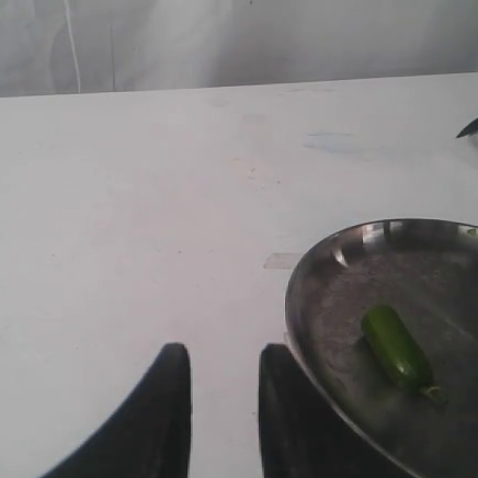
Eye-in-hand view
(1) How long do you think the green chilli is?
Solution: 6.2 cm
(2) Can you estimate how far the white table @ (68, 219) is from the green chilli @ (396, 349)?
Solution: 27.6 cm
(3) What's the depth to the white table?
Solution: 44.9 cm
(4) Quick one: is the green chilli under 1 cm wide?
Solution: no
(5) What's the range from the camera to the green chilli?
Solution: 31.5 cm
